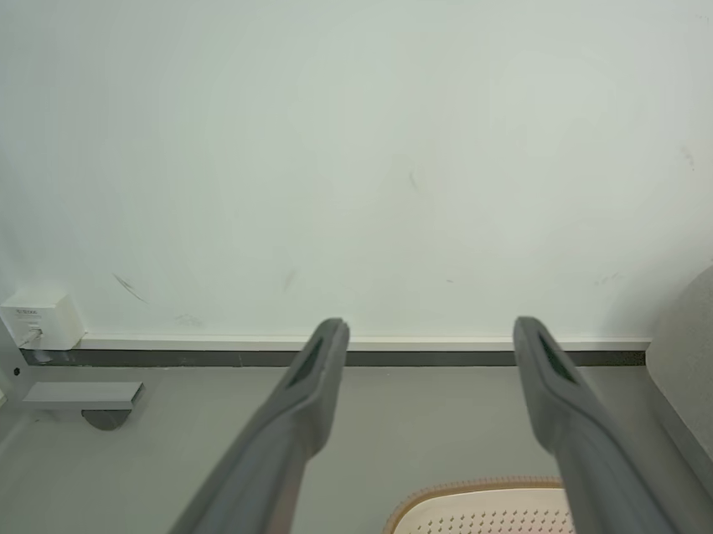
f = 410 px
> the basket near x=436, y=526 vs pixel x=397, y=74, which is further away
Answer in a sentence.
Pixel x=397, y=74 is farther.
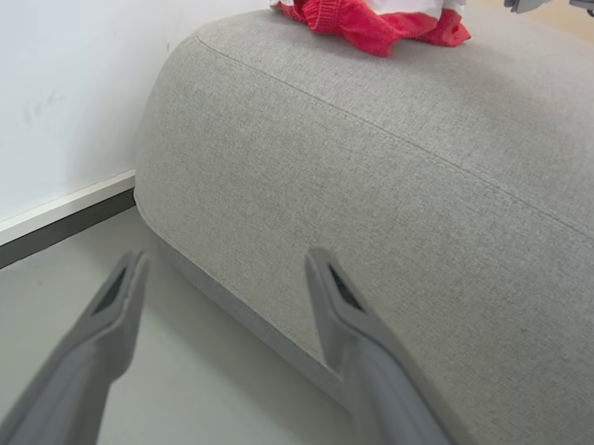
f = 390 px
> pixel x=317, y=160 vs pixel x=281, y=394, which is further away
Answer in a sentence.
Pixel x=281, y=394 is farther.
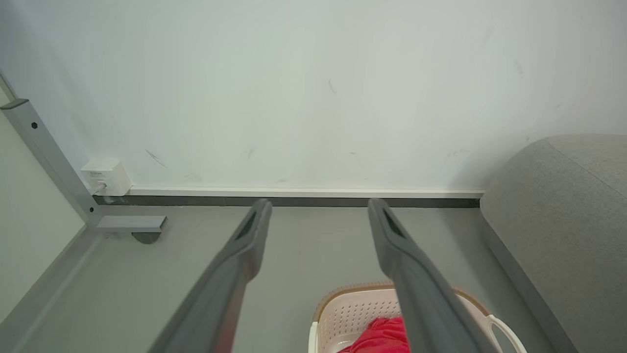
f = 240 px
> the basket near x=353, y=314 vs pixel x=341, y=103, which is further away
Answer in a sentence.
Pixel x=341, y=103 is farther.
